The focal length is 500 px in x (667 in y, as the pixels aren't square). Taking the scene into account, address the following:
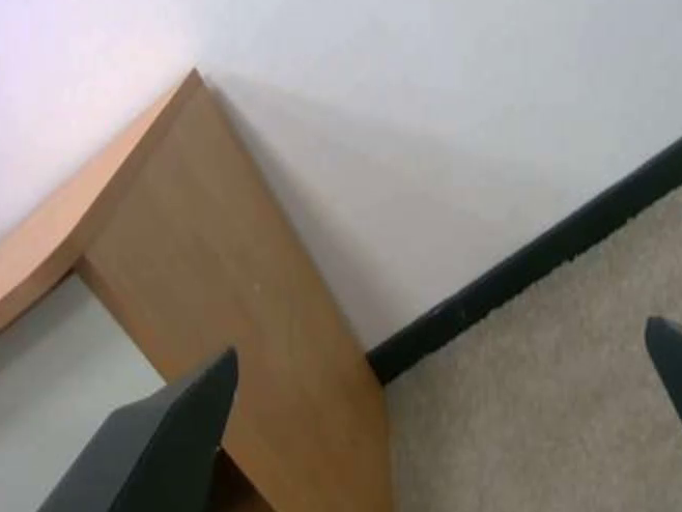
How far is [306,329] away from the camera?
0.63m

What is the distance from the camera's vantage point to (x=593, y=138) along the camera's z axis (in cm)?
64.8

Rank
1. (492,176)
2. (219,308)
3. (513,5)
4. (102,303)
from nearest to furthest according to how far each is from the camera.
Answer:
(102,303), (219,308), (513,5), (492,176)

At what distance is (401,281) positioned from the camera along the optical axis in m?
0.74

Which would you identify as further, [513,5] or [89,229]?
[513,5]

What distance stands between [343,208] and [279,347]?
20.7 cm

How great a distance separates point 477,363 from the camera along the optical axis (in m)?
0.71

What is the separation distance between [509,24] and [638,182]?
0.26m

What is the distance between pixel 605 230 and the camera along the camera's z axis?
2.248 feet

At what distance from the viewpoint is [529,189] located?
2.229ft

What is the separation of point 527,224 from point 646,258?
161 mm

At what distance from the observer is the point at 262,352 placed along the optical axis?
0.51 meters

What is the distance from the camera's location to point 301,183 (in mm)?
689

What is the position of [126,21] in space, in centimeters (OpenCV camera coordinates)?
(-24.1, -20.0, 62.1)

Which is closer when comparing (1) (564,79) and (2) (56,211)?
(2) (56,211)

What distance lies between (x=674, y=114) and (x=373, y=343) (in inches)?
19.24

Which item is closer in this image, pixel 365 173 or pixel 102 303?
pixel 102 303

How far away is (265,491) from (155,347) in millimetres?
137

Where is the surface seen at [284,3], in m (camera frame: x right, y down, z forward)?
(-0.062, -0.217, 0.606)

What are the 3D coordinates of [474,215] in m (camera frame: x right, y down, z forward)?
(0.188, -0.044, 0.697)

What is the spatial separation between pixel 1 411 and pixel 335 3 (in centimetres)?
44.2

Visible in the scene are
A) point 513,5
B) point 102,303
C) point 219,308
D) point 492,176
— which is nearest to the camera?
point 102,303

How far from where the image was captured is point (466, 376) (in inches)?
27.95
